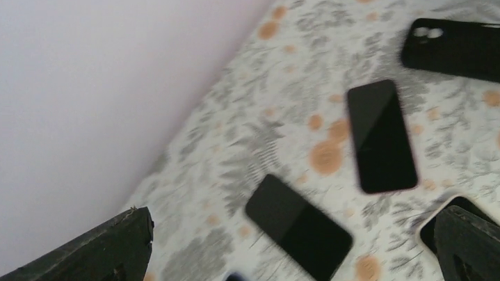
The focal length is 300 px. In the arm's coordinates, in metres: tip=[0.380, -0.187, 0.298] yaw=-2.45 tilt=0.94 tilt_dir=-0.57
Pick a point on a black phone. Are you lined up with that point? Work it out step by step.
Black phone: at (485, 51)
Going straight down, the gripper lands at: (395, 247)
Offset right in the picture ≈ 0.141 m
Offset up in the picture ≈ 0.219 m
Picture right, in the arm's axes = (cos(yaw), sin(yaw)) = (cos(-2.45), sin(-2.45)) = (-0.770, -0.638)
Picture up, in the arm's axes = (-sin(yaw), cos(yaw)) = (0.638, -0.770)
Move = offset right · picture right + offset up · picture up = 0.141 · (-0.770, -0.638) + 0.219 · (0.638, -0.770) = (0.031, -0.259) m
Goal = tip + move = (0.380, -0.187) + (0.031, -0.259) = (0.411, -0.446) m
Distance to move = √(0.031² + (-0.259)²) = 0.261 m
Lined up (within 0.02 m)? 0.261 ≥ 0.02, so no
